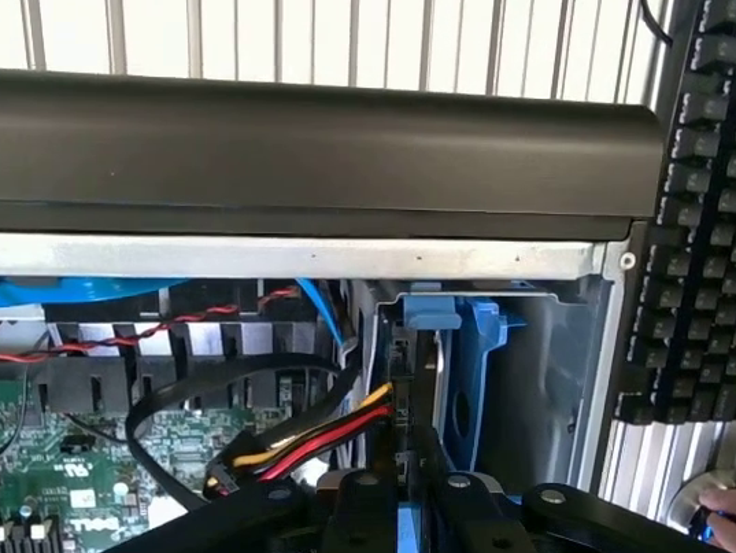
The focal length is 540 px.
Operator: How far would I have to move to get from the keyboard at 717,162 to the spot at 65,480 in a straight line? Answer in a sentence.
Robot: They're about 16.3 in apart.
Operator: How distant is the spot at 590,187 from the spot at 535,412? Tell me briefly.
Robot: Best guess: 4.0 in.
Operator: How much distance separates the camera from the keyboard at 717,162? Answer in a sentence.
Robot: It's 11.9 in away.
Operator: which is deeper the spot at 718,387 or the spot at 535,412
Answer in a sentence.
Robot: The spot at 718,387 sits farther back.
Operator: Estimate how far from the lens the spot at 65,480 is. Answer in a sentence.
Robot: Its depth is about 12.0 in.
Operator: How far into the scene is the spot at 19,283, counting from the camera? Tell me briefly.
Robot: Maybe 5.5 in.
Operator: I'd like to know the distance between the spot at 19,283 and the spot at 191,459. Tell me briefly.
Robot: ~8.1 in
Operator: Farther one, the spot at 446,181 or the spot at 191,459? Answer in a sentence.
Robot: I'd go with the spot at 191,459.
